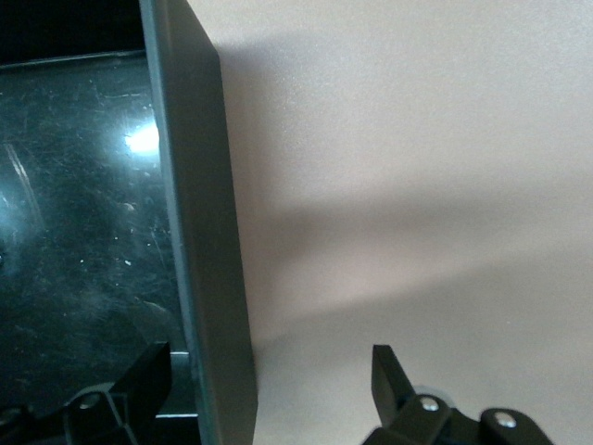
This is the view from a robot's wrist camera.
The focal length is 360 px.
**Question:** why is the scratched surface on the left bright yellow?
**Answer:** it's not yellow, it's dark, nearly black with a bluish-green tint.

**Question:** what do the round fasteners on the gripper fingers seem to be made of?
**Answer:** shiny metal

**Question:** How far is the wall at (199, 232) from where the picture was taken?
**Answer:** 119 millimeters

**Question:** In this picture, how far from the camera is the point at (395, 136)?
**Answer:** 197 millimeters

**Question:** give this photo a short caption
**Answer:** gripper beside a scuffed dark container

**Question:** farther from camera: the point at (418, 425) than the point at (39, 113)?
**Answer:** no

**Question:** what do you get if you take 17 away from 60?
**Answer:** taking 17 away from 60 leaves 43.

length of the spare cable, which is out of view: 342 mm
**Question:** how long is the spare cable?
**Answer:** 342 mm

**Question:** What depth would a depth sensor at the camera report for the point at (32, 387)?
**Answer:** 234 millimeters

